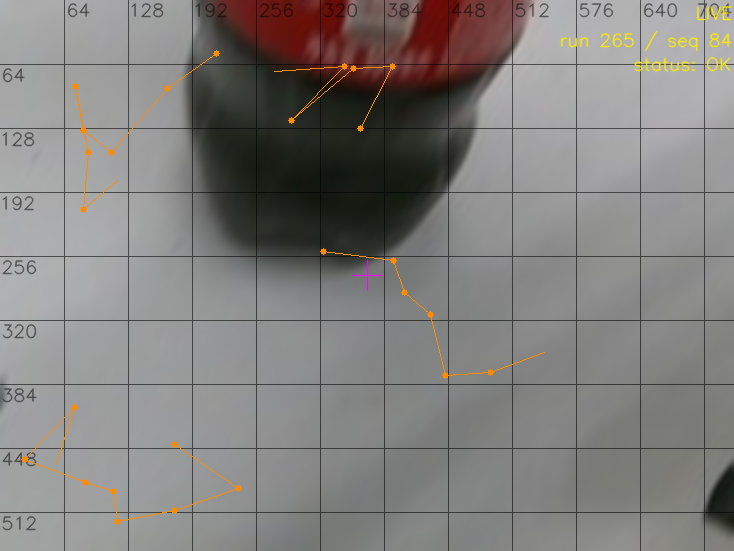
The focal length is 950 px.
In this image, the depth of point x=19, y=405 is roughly 7.2in.
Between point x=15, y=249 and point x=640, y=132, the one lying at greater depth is point x=640, y=132.
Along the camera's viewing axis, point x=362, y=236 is 7.8in out.
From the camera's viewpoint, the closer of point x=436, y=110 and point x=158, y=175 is point x=436, y=110.
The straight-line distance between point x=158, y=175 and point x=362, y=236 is 2.0in.
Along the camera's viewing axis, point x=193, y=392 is 7.5in out.
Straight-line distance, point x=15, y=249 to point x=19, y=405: 1.4in.
